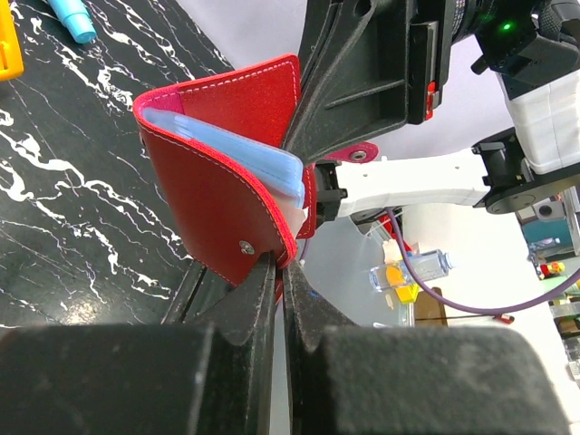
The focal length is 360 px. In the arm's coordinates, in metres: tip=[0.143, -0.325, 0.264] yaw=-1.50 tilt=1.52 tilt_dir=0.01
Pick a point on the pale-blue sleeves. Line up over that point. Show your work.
Pale-blue sleeves: at (249, 154)
Going straight down, the gripper lands at: (49, 358)
Error right in the picture ~ -0.034 m (measured in the arm's xy plane; from this camera angle, the point appears right of the landing spot)
Error up in the picture ~ 0.027 m
Picture right, in the arm's axes = (cos(yaw), sin(yaw)) = (cos(-1.50), sin(-1.50)) = (0.071, -0.997)
Picture up, in the arm's axes = (-sin(yaw), cos(yaw)) = (0.997, 0.071)
Move = error right * picture right + error up * picture up = -0.034 * (0.071, -0.997) + 0.027 * (0.997, 0.071) = (0.025, 0.036) m
New position = tip + move = (0.143, -0.325) + (0.025, 0.036) = (0.168, -0.289) m
Distance to move = sqrt(0.025**2 + 0.036**2) = 0.044 m
Lined up before moving (within 0.02 m)? 0.044 >= 0.02, so no
